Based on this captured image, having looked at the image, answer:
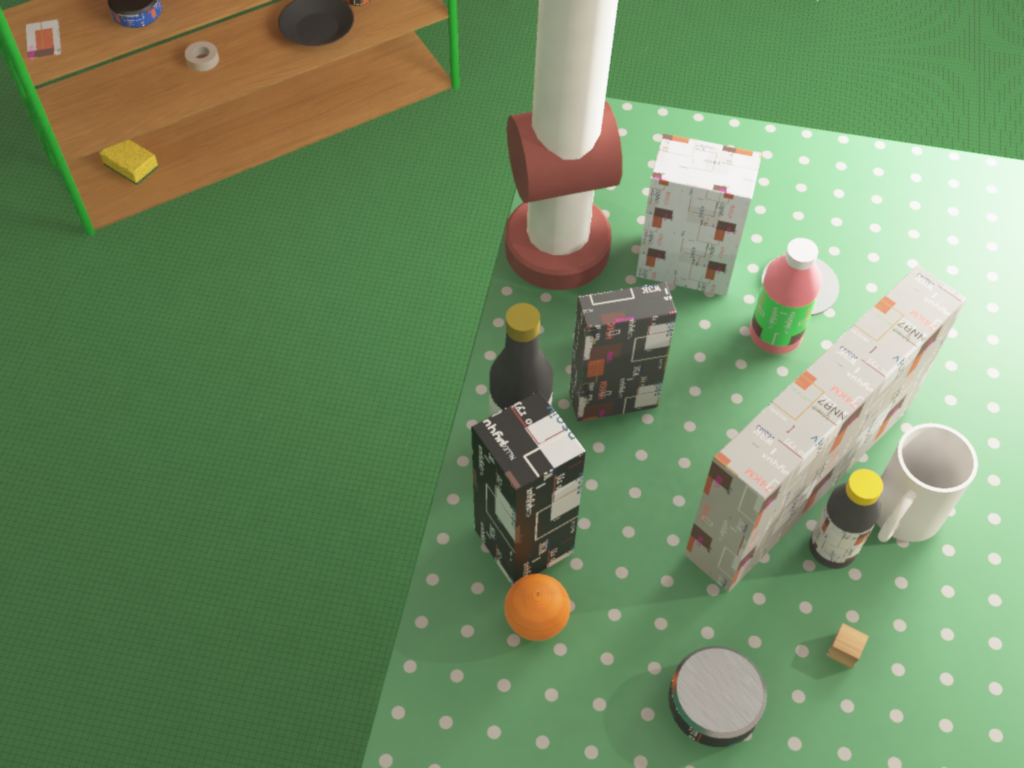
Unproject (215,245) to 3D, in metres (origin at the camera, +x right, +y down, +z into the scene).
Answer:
(-0.558, -0.261, 2.344)

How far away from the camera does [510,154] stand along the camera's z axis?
4.311ft

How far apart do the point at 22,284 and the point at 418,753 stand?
152.2cm

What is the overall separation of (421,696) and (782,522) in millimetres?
374

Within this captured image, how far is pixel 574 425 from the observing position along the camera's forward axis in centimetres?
129.9

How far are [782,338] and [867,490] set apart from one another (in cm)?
25.8

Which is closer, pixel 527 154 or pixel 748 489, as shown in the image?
pixel 748 489

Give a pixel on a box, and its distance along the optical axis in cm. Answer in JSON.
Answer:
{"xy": [696, 213], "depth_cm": 129.3}

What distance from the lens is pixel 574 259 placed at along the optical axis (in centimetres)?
137.4

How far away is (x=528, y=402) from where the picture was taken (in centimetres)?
107.7

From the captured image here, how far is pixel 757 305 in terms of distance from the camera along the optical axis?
52.15 inches

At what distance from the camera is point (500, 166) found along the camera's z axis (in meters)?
2.459

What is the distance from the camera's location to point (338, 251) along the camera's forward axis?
2.339 metres

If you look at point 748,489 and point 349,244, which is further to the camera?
point 349,244

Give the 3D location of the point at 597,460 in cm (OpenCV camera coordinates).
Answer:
(8.8, 7.8, 127.7)

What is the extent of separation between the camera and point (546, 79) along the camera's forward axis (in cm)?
116.2

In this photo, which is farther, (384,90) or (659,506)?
(384,90)

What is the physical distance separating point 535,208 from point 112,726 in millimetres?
1064
